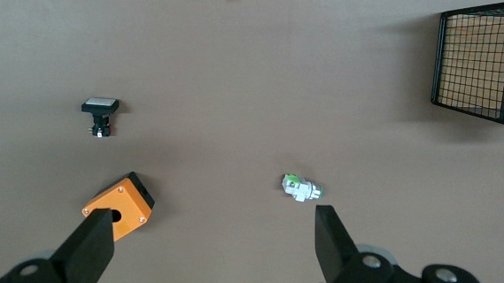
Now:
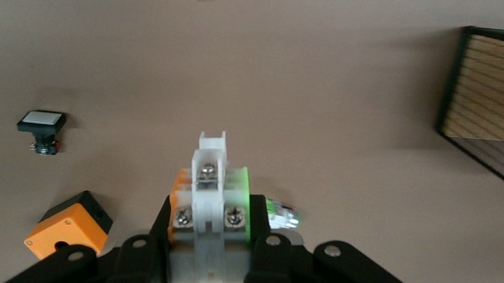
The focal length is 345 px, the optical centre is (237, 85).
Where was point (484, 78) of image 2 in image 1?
[464, 49]
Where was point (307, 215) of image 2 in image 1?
[328, 186]
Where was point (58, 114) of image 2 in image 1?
[113, 99]
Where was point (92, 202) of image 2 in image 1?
[137, 180]
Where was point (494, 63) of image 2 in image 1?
[469, 35]
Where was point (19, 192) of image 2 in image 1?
[75, 175]
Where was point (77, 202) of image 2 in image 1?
[126, 177]
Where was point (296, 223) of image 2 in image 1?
[318, 194]
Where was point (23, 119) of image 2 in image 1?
[85, 102]
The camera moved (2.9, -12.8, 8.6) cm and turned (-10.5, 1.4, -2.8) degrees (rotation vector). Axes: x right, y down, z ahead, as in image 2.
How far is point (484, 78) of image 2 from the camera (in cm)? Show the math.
Same point in image 1: (464, 49)
Lens distortion: small
Without the rotation = (464, 49) rotated by (10.5, -1.4, 2.8) degrees = (463, -4)
Disparity in y = -4 - 78 = -82 px
Pixels from centre = -4 - 85 = -89 px
Depth = (focal length · move down - pixels from centre · move ahead) / disparity = (345 · (-12.8) - (-89) · 8.6) / (-82) = (-4416 - (-765.4)) / (-82) = -3650.6 / (-82) = 44.5 cm
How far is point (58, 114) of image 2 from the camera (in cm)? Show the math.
Same point in image 1: (113, 99)
Lens distortion: small
Without the rotation = (113, 99) rotated by (10.5, -1.4, 2.8) degrees = (103, 29)
Disparity in y = 29 - 114 = -85 px
Pixels from centre = 29 - 85 = -56 px
Depth = (focal length · move down - pixels from centre · move ahead) / disparity = (345 · (-12.8) - (-56) · 8.6) / (-85) = (-4416 - (-481.6)) / (-85) = -3934.4 / (-85) = 46.3 cm
